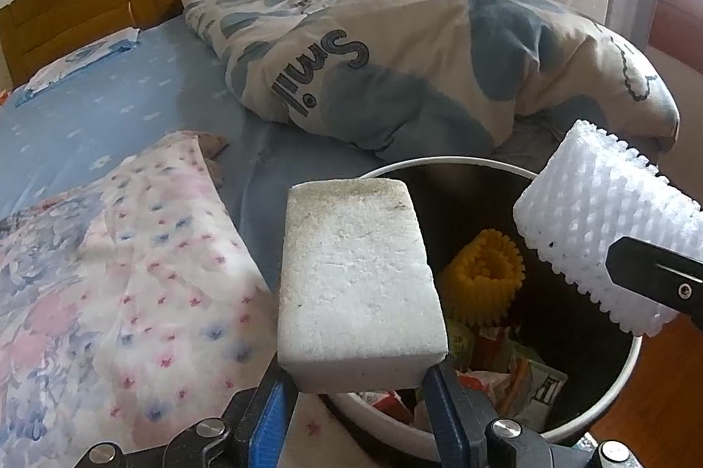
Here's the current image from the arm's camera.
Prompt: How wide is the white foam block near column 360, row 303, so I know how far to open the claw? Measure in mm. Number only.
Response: 47

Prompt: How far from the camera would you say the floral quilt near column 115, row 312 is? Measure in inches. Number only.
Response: 8.3

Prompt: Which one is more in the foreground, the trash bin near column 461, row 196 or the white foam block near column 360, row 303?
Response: white foam block

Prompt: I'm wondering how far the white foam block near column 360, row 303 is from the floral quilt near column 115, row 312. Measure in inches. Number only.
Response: 7.5

